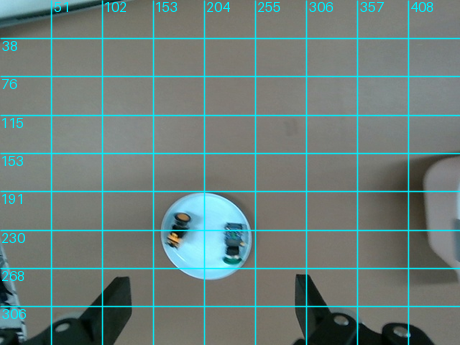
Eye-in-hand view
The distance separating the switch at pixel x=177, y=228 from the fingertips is 40.2 centimetres.
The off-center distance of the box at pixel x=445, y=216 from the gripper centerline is 34.7 centimetres right.
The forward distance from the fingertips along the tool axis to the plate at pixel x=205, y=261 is 41.6 centimetres.
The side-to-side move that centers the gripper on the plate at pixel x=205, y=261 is 4.8 centimetres left.
